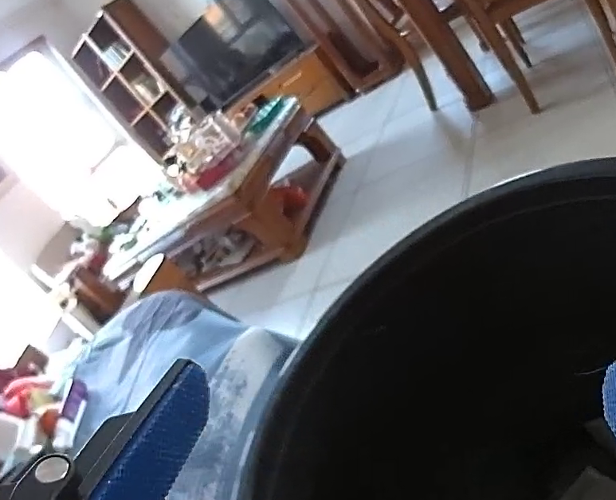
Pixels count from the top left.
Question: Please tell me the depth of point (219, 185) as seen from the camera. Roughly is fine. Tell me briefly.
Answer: Seen from the camera, point (219, 185) lies at a depth of 2.2 metres.

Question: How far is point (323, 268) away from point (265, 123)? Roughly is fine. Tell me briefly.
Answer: The vector from point (323, 268) to point (265, 123) has a length of 0.9 metres.

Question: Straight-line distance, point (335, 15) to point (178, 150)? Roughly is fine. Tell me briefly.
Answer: The segment joining point (335, 15) and point (178, 150) has a length of 1.6 metres.

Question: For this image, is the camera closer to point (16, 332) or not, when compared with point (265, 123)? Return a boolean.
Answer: false

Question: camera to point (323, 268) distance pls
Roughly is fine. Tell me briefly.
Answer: The distance from the camera to point (323, 268) is 2.0 metres.

